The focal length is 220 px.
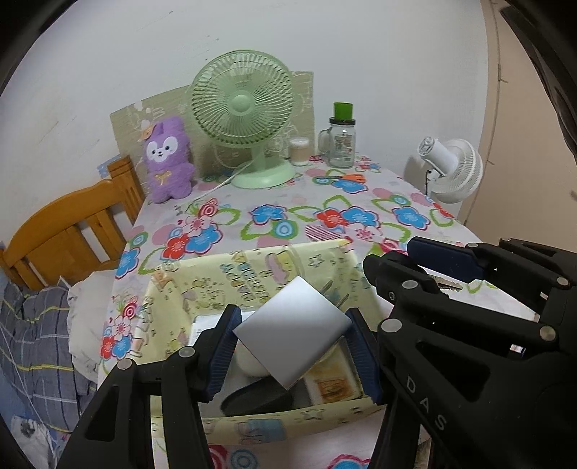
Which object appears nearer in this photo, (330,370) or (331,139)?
(330,370)

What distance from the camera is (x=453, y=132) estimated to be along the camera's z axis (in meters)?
0.753

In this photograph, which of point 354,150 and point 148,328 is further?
point 354,150

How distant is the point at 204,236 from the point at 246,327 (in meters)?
0.321

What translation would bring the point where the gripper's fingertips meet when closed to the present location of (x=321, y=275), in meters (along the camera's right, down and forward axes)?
(0.031, -0.011, 0.094)

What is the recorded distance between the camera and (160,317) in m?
0.173

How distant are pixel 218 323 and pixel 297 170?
0.547m

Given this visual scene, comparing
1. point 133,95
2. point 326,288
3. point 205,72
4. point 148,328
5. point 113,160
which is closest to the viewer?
point 148,328

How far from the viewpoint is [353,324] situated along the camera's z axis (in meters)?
0.096

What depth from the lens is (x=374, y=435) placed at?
14.7 cm

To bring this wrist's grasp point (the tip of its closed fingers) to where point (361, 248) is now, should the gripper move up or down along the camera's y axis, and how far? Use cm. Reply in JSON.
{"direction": "up", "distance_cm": 4.1}

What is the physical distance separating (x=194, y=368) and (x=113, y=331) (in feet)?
0.961

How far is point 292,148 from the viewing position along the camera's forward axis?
574mm

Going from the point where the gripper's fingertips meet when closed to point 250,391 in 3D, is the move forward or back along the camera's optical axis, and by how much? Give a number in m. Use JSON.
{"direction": "forward", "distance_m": 0.038}

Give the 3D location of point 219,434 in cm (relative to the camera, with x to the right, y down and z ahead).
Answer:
(-4.1, 10.4, 9.0)

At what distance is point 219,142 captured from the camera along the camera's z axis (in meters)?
0.409

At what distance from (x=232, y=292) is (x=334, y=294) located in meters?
0.107

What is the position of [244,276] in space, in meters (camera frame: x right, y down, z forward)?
(-0.045, 0.023, 0.212)

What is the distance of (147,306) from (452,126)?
4.115 ft

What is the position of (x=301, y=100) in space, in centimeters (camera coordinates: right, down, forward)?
(3.1, -44.8, 54.1)

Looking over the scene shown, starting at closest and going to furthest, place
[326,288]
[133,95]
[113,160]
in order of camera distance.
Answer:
[326,288], [133,95], [113,160]

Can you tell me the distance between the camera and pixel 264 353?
9.1 cm

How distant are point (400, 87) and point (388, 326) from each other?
884 mm

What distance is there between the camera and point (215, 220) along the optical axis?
0.421 m

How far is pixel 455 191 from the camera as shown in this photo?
629 millimetres

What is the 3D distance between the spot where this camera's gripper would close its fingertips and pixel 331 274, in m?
0.105

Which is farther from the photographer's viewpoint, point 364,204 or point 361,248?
point 364,204
